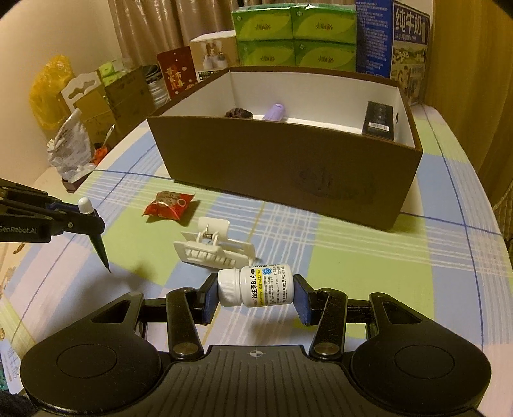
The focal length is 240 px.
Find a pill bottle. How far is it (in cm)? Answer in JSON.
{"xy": [259, 285], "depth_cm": 12.6}
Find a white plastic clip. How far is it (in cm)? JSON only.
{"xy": [221, 252], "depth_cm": 22.9}
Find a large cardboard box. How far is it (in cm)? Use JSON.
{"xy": [314, 161], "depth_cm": 23.6}
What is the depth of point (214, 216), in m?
0.312
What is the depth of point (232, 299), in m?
0.126
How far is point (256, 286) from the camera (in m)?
0.126
